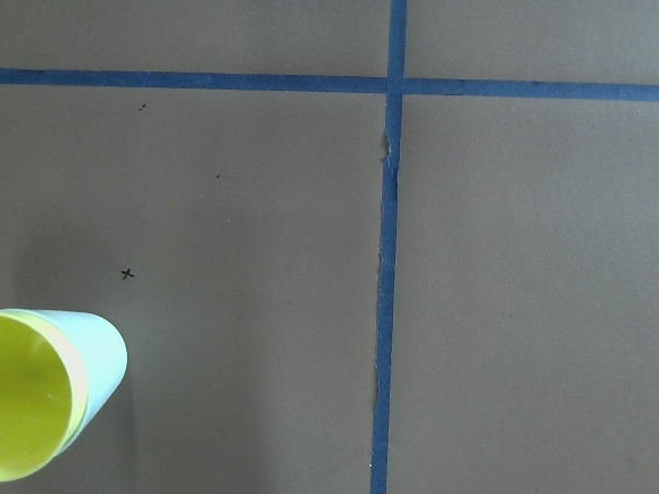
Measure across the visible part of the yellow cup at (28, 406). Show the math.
True size ≈ 7.6 cm
Endpoints: (28, 311), (28, 474)
Size in the image = 474 − 311 = 163 px
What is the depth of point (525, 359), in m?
0.333
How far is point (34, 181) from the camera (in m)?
0.335
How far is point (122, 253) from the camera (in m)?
0.336
